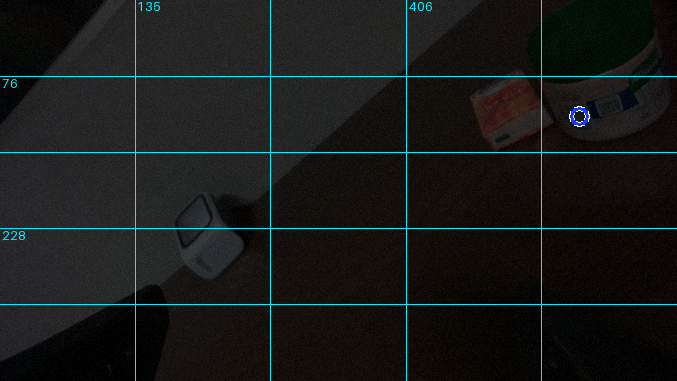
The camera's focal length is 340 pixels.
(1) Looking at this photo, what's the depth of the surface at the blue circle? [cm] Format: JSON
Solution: {"value_cm": 24.1}
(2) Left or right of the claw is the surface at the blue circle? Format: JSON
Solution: {"value": "right"}
